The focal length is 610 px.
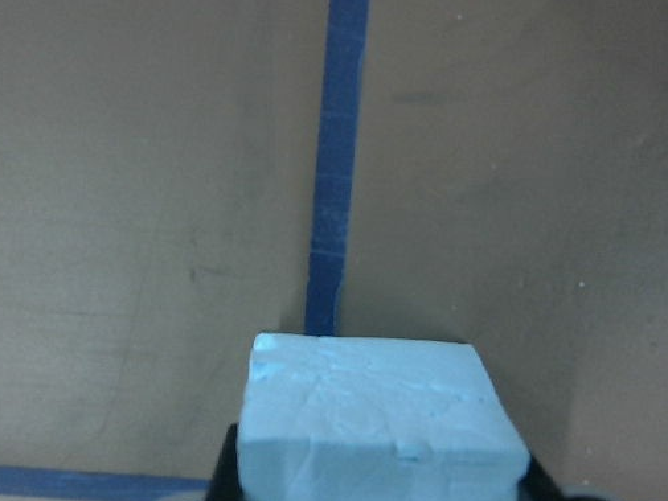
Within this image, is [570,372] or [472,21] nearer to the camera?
[472,21]

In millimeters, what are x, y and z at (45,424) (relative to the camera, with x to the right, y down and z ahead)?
(-84, 51, 179)

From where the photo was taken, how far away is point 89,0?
0.150m

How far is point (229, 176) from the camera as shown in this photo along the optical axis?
16.2 centimetres

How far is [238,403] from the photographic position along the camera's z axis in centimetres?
17.9

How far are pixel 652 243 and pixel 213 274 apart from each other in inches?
4.78

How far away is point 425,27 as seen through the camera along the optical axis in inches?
6.06

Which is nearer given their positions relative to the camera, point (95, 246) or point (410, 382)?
point (410, 382)

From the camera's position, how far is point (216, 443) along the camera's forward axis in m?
0.182

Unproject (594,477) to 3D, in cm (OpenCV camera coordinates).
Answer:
(7.8, 6.8, 18.7)

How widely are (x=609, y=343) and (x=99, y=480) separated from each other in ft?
0.506

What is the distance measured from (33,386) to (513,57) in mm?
161

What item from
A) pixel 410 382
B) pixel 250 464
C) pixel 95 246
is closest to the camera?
pixel 250 464

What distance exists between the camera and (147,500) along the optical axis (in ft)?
0.609

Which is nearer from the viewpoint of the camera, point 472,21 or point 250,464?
point 250,464

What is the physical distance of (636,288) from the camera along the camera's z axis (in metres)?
0.172

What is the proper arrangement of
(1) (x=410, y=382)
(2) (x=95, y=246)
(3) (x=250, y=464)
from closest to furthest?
1. (3) (x=250, y=464)
2. (1) (x=410, y=382)
3. (2) (x=95, y=246)

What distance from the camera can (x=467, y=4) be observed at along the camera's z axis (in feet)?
0.501

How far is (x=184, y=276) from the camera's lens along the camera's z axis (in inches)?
6.64

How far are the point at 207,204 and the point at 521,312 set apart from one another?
0.093m

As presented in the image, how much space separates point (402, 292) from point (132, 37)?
0.098 metres

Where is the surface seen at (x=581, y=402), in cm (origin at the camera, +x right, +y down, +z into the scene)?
(7.2, 4.4, 18.1)

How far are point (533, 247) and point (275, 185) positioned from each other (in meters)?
0.073
